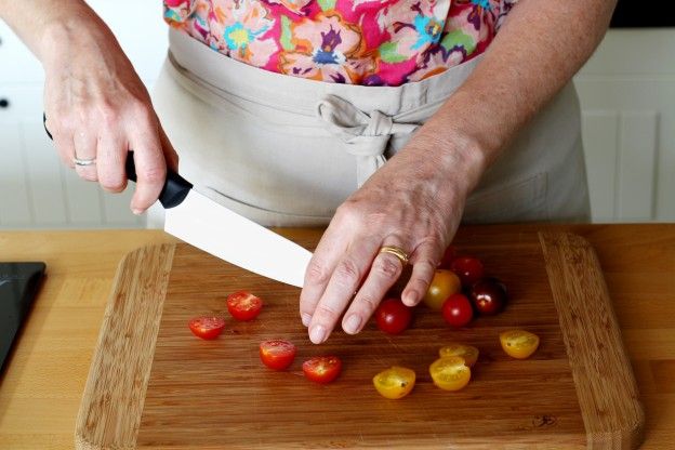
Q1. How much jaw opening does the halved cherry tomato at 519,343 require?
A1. The span of the halved cherry tomato at 519,343 from edge to edge is 0.02 m.

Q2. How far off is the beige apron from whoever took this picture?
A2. The range from the camera to the beige apron is 1.43 m.

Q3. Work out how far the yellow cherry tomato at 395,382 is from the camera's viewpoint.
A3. The distance between the lens and the yellow cherry tomato at 395,382 is 1.22 m.

